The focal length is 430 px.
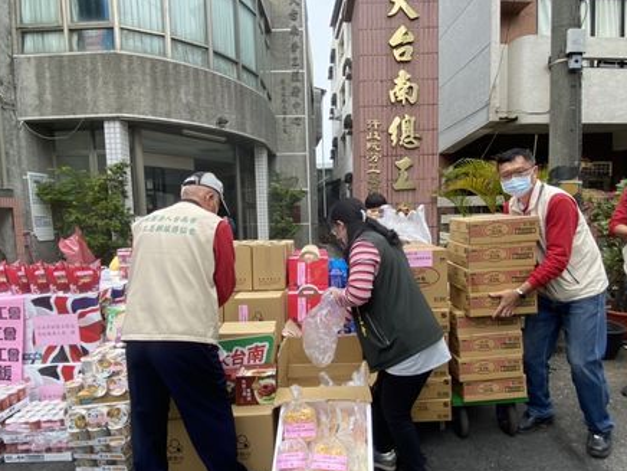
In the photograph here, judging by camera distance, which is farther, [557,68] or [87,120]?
[87,120]

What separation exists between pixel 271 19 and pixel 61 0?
7355mm

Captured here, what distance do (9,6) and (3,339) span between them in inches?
294

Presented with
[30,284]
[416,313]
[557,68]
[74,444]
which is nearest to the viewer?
[416,313]

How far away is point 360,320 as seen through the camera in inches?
91.4

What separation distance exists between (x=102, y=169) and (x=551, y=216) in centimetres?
827

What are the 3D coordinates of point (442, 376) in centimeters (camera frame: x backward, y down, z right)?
(-277, 93, 85)

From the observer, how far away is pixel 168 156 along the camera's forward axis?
997 cm

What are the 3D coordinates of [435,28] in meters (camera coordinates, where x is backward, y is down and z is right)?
(-7.34, -3.50, 2.07)

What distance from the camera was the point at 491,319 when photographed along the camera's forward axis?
276 cm

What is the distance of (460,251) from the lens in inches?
112

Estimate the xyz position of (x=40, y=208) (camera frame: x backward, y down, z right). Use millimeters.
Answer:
(-7932, -486, -4964)

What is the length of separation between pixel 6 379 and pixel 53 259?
5.34 meters

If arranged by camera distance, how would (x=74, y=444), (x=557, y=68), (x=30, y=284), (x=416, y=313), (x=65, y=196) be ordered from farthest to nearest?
(x=65, y=196), (x=557, y=68), (x=30, y=284), (x=74, y=444), (x=416, y=313)

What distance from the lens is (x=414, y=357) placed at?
2194 millimetres

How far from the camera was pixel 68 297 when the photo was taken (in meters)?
3.23

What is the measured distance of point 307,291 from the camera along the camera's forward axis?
385cm

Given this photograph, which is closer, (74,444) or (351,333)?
(74,444)

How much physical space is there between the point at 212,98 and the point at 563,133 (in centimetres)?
727

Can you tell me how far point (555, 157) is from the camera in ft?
14.0

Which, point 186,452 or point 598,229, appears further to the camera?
point 598,229

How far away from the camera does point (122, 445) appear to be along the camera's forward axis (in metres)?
2.67

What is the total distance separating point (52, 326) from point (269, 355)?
67.0 inches
